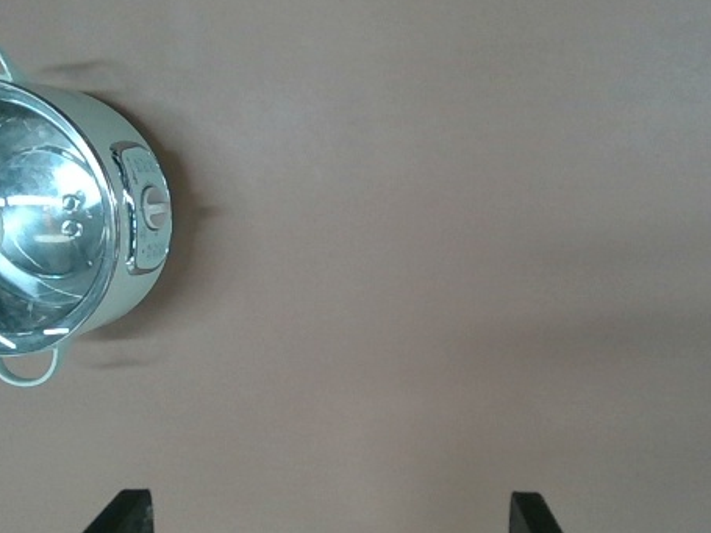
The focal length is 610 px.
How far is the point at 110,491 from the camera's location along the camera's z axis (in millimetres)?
704

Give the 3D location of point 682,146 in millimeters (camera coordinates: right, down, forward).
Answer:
(322, -119, 593)

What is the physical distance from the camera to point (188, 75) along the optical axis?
62.6cm

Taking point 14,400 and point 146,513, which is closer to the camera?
point 146,513

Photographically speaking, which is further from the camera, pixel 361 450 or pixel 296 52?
pixel 361 450

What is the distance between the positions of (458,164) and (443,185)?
0.025 m

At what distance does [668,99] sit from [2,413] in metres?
0.798

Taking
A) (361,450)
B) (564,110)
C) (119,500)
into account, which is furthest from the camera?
(361,450)

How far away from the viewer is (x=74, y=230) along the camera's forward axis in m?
0.605

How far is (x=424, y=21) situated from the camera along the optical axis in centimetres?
59.9

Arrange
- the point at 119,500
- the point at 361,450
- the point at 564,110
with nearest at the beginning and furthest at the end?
the point at 119,500, the point at 564,110, the point at 361,450

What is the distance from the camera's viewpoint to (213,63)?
622mm

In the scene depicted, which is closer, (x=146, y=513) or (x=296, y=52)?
(x=146, y=513)

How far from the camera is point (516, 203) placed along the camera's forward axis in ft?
2.018

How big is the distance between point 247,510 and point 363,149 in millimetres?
429

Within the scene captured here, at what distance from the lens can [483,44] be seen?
1.958ft

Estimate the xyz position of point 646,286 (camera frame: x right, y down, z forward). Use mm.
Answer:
(300, 21, 615)

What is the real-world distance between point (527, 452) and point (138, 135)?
523 millimetres

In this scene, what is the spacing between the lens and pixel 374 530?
0.681 m

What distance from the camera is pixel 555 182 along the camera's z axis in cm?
60.9

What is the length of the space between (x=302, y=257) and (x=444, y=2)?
0.288 metres

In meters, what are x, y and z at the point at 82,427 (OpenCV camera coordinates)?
(-0.316, 0.186, 0.695)

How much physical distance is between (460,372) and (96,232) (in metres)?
0.398
